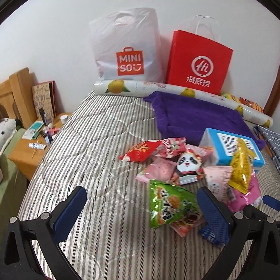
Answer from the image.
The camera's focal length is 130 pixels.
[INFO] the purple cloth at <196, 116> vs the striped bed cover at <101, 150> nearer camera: striped bed cover
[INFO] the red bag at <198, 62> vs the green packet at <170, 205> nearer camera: green packet
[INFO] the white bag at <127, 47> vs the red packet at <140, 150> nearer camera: red packet
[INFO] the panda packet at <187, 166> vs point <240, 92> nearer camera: panda packet at <187, 166>
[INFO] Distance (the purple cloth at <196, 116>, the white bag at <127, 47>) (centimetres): 31.6
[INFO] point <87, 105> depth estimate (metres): 0.392
